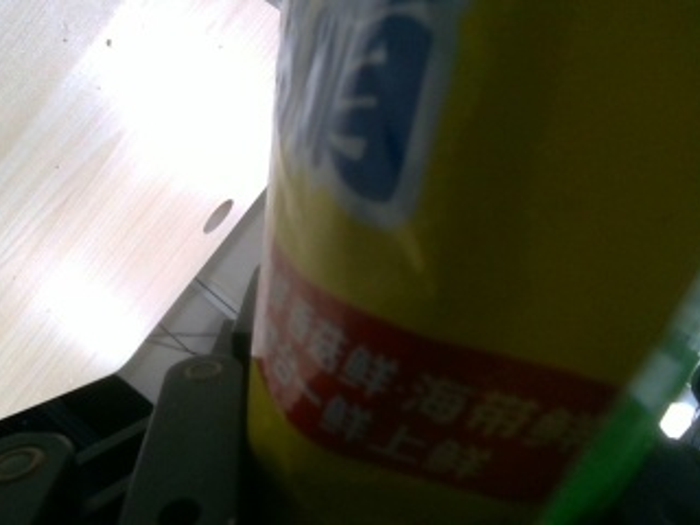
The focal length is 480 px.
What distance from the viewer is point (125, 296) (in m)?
0.406

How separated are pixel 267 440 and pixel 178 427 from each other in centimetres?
1.4

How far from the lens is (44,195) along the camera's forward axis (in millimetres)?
242

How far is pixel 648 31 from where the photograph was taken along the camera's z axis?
44mm

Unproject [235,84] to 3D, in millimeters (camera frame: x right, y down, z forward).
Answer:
(-83, -129, 338)

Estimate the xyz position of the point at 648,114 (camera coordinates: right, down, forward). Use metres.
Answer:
(0.028, -0.014, 0.046)

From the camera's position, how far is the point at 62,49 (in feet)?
0.662

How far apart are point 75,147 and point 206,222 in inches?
8.53

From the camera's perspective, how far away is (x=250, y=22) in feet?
1.009

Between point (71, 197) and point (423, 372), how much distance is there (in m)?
0.270

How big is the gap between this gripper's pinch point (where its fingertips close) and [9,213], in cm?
21.2

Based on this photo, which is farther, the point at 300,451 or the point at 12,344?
the point at 12,344

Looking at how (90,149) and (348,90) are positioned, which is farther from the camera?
(90,149)

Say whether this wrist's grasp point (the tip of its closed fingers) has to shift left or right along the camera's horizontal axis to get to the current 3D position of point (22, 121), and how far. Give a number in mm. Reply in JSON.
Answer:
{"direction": "left", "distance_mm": 151}

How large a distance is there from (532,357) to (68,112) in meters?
0.250

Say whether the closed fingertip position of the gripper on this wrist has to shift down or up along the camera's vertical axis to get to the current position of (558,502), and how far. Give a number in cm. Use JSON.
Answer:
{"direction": "down", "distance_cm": 2.4}

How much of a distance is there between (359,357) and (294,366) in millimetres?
10

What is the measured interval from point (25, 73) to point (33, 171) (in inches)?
2.05

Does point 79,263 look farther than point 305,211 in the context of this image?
Yes

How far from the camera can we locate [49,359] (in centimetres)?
35.6

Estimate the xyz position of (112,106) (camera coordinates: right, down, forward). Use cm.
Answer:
(-12.7, -8.4, 24.6)

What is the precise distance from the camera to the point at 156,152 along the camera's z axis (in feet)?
1.005

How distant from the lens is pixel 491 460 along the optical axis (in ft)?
0.192

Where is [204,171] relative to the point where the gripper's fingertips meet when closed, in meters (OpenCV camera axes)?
(-0.121, -0.081, 0.271)

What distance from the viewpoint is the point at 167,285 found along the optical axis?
18.89 inches
